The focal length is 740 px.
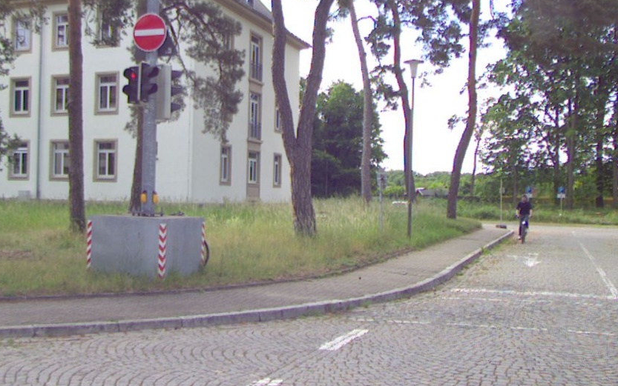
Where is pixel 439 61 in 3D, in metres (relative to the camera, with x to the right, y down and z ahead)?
(7.32, -7.23, 43.26)

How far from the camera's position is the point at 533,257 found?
2063 centimetres

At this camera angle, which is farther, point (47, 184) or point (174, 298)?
point (47, 184)

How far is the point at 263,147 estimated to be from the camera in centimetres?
4632

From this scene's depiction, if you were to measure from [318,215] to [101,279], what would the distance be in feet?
33.8

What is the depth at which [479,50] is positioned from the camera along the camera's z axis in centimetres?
3870

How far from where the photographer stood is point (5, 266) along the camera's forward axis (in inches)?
417

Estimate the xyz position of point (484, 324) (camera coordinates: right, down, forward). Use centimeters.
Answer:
(209, 154, 922)

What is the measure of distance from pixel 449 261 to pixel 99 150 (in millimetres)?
26088

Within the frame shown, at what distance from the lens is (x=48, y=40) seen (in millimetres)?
39804

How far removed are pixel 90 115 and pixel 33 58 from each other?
200 inches

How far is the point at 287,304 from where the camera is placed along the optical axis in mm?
10174

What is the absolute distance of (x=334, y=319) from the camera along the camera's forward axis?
966 cm

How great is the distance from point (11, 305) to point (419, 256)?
1148 cm

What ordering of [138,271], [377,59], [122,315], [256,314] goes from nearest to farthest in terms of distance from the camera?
[122,315] < [256,314] < [138,271] < [377,59]

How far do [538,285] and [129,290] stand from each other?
7739 mm

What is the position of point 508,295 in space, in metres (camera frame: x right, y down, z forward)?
(3.21, 1.61, 12.48)

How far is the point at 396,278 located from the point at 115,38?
7.04m

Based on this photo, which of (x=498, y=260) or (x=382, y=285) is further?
(x=498, y=260)

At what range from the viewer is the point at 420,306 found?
36.2 feet

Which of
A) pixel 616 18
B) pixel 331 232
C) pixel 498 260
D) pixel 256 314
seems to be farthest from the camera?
pixel 616 18

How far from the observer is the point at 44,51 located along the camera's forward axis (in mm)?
39859

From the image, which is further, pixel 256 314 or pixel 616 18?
pixel 616 18
